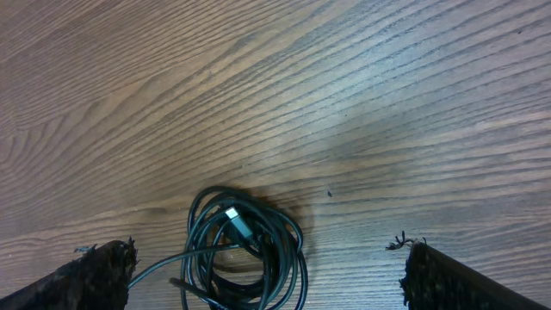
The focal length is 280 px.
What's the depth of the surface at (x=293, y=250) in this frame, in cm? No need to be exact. Approximately 22 cm.
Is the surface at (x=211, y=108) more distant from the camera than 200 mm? yes
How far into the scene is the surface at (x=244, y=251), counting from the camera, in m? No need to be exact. Depth: 0.26 m.
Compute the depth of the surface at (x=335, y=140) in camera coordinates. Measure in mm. Around 223 mm.
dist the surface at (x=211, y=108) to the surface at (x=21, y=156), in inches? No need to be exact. roughly 11 in
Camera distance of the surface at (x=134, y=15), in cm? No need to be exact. I'd say 27 cm.
